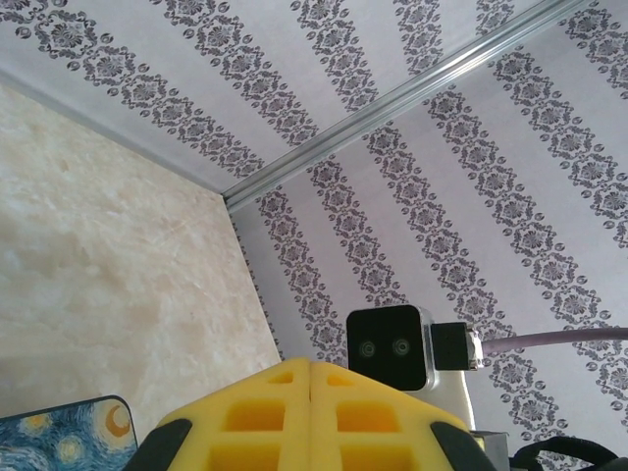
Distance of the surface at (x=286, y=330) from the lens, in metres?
0.773 metres.
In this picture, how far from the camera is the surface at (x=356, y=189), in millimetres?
784 millimetres.
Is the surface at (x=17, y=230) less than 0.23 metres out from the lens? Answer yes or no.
No.
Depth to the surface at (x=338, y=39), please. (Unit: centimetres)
59.8 centimetres.
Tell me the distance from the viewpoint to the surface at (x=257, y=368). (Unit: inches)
23.6 inches.
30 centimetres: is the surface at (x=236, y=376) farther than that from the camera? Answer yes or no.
Yes.
